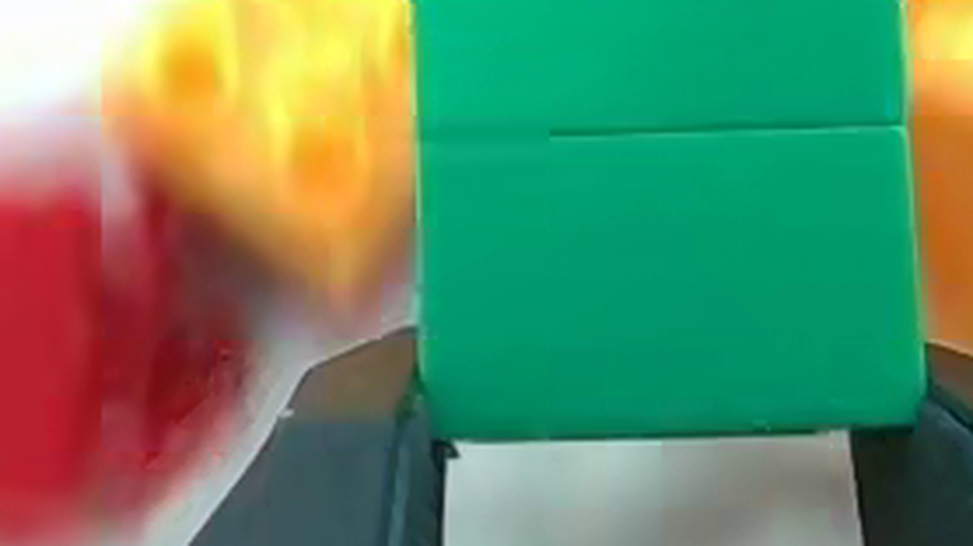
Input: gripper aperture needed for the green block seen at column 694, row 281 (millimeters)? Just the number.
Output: 18
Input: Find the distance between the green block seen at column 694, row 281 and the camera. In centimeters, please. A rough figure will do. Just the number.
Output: 8
